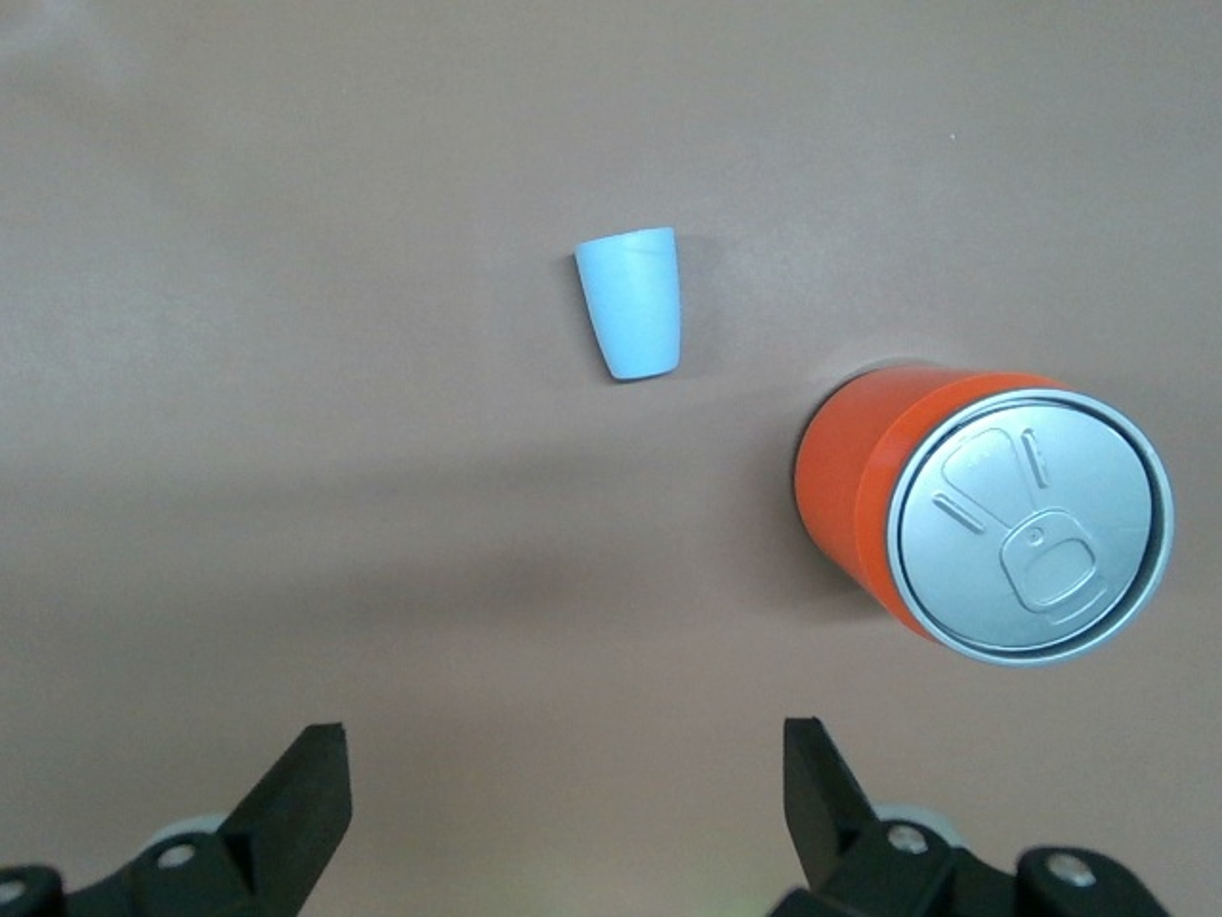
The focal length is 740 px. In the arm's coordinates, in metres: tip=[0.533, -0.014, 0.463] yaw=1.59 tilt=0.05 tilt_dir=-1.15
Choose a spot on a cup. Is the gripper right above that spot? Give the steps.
Cup: pixel (634, 302)
Spot straight below the gripper: (620, 458)
Gap right in the picture ~ 0.012 m
Gap up in the picture ~ 0.124 m
Picture right, in the arm's axes = (cos(yaw), sin(yaw)) = (cos(1.59), sin(1.59)) = (-0.019, 1.000)
Picture up, in the arm's axes = (-sin(yaw), cos(yaw)) = (-1.000, -0.019)
Move = gap right * picture right + gap up * picture up = 0.012 * (-0.019, 1.000) + 0.124 * (-1.000, -0.019) = (-0.124, 0.010) m
New position = tip + move = (0.533, -0.014) + (-0.124, 0.010) = (0.409, -0.004) m
Length of the move = sqrt((-0.124)**2 + 0.010**2) = 0.124 m
Lined up (within 0.02 m)? 0.124 >= 0.02, so no
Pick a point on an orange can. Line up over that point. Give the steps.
Orange can: pixel (984, 514)
Spot straight below the gripper: (620, 458)
Gap right in the picture ~ 0.215 m
Gap up in the picture ~ -0.008 m
Picture right, in the arm's axes = (cos(yaw), sin(yaw)) = (cos(1.59), sin(1.59)) = (-0.019, 1.000)
Picture up, in the arm's axes = (-sin(yaw), cos(yaw)) = (-1.000, -0.019)
Move = gap right * picture right + gap up * picture up = 0.215 * (-0.019, 1.000) + (-0.008) * (-1.000, -0.019) = (0.004, 0.215) m
New position = tip + move = (0.533, -0.014) + (0.004, 0.215) = (0.537, 0.201) m
Length of the move = sqrt(0.004**2 + 0.215**2) = 0.215 m
Lined up to begin with (within 0.02 m)? 0.215 >= 0.02, so no
